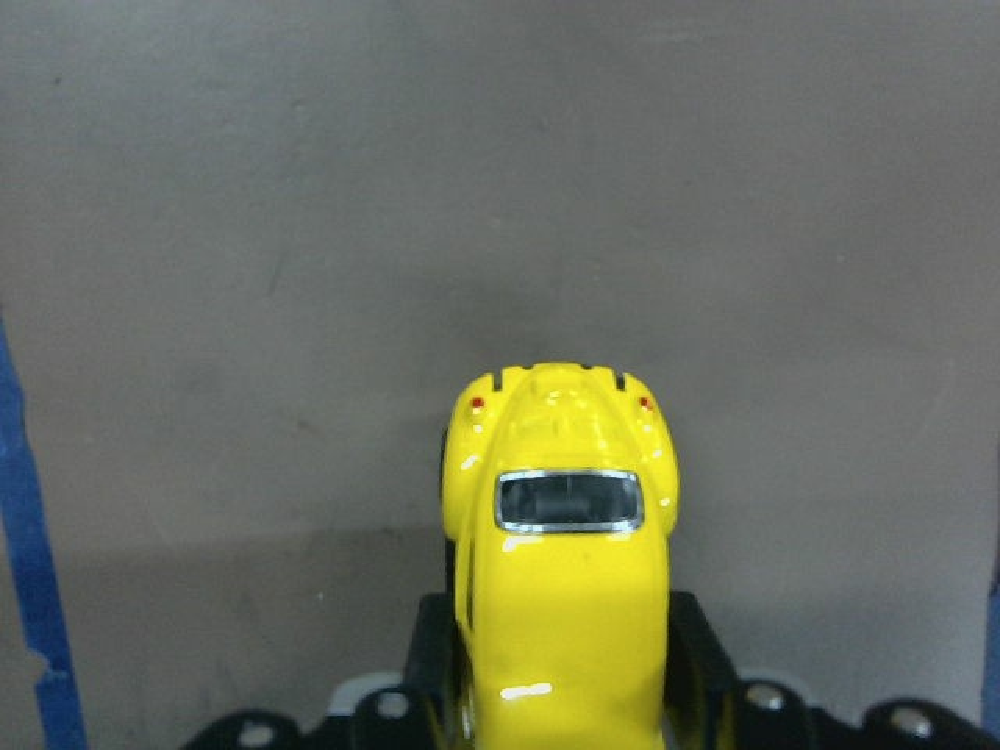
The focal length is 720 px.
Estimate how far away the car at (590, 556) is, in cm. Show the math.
Actual size ≈ 4.1 cm
Endpoints: (452, 556), (667, 556)
Size in pixels = 667 − 452 = 215 px
Depth = focal length × actual size / size in pixels = 720 × 4.1 / 215 = 13.7 cm
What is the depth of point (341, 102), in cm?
15.7
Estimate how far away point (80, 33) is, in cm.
15.2
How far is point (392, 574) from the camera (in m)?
0.175
